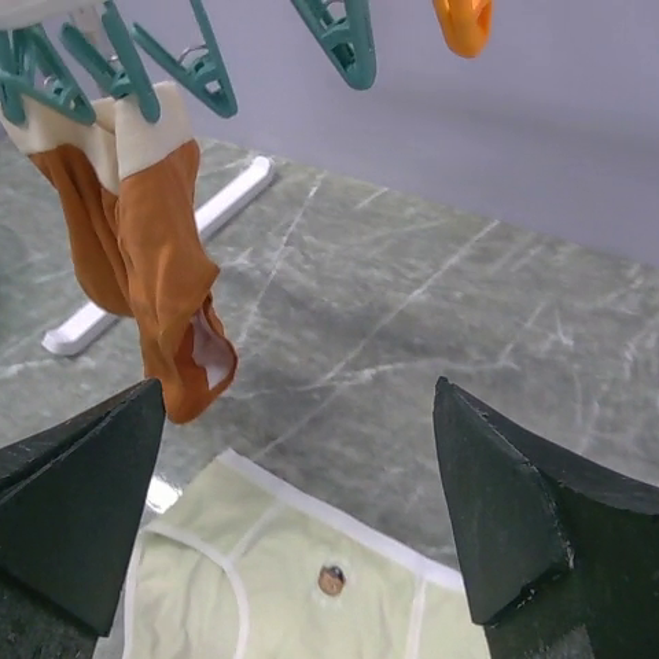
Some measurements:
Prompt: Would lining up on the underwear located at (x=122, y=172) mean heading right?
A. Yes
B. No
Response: B.

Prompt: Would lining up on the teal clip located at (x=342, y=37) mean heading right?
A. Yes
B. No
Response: A.

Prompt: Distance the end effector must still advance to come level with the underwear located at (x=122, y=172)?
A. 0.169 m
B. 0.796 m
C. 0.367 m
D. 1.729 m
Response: A.

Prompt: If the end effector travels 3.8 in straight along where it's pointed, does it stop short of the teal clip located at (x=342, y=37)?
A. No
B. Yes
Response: B.

